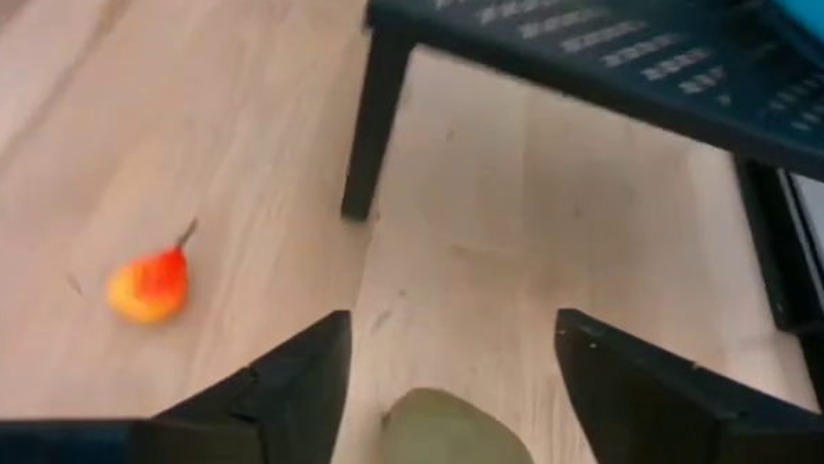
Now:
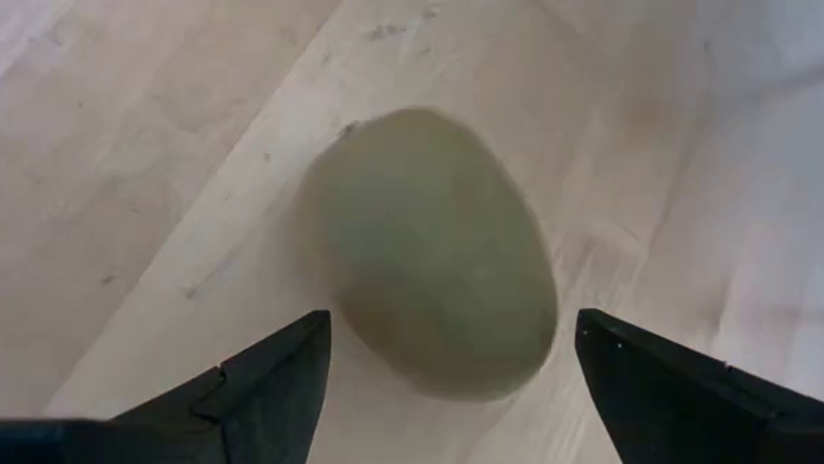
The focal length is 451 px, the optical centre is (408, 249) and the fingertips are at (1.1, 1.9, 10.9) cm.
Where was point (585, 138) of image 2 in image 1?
[520, 314]
